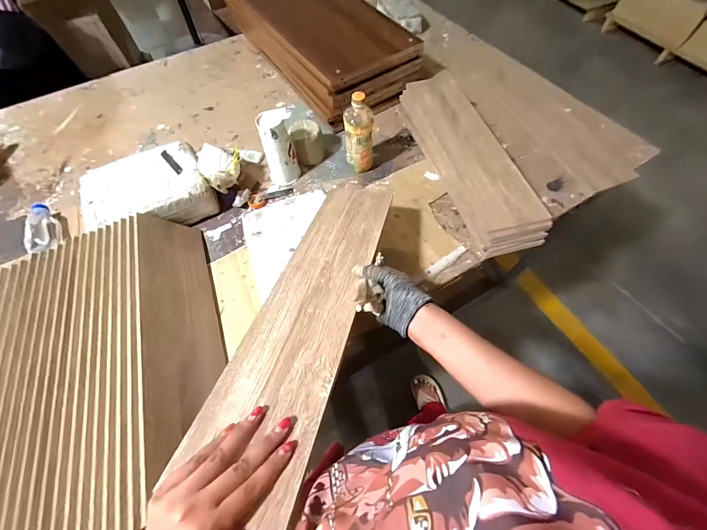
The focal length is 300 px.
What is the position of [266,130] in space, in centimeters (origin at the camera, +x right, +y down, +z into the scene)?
(-19.9, -30.9, 69.3)

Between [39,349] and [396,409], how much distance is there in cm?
115.1

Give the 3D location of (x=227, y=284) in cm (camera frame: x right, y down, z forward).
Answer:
(-28.2, 4.3, 67.8)

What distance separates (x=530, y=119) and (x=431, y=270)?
637 millimetres

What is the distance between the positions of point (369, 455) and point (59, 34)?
2102 millimetres

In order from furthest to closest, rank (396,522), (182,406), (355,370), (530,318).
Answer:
(530,318) → (355,370) → (182,406) → (396,522)

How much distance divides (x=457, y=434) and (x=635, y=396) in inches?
62.17

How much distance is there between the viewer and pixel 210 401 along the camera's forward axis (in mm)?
347

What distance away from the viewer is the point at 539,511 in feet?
0.51

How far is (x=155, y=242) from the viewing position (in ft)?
2.09

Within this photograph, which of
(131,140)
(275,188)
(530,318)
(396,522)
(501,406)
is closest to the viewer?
(396,522)

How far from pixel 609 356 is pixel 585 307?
0.40m

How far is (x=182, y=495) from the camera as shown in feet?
0.86

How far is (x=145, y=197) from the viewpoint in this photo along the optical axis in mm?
696

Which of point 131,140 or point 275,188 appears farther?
point 131,140

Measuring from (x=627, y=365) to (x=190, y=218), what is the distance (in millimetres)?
2162

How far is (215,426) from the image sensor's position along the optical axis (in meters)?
0.33

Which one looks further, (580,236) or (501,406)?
(580,236)

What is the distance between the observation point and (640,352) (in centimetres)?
156.9

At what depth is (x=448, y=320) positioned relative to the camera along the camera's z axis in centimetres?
39.0

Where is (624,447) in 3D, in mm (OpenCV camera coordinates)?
(223, 150, 248)

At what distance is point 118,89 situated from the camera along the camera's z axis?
39.82 inches
